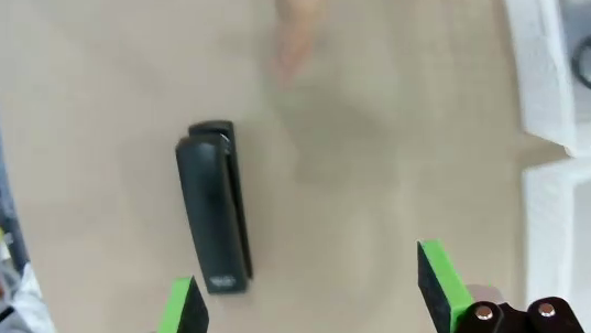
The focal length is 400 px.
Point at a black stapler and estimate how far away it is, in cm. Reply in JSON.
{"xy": [208, 159], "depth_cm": 23.3}
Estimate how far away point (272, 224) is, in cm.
29.5
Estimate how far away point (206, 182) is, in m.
0.236
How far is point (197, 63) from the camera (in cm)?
28.0
